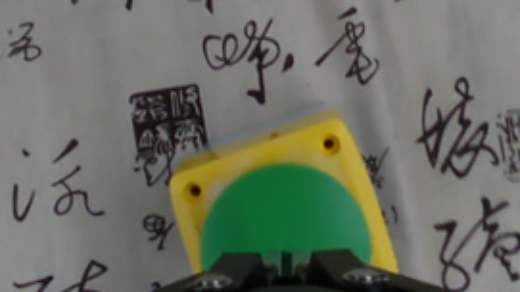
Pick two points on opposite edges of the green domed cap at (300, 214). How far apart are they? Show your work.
True span ≈ 5.3 cm
Opposite edges: (208, 218), (361, 212)
Apparent span = √((361 - 208)² + (218 - 212)²) = 153 px
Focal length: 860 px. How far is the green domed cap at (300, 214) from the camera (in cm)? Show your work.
Distance from the camera = focal length · true span / apparent span = 860 · 5.3 / 153 = 29.8 cm
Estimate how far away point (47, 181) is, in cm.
38.1
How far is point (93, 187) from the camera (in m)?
0.382
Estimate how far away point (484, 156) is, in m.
0.386
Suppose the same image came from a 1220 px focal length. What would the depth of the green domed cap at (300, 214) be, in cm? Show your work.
Distance from the camera = focal length · true span / apparent span = 1220 · 5.3 / 153 = 42.3 cm
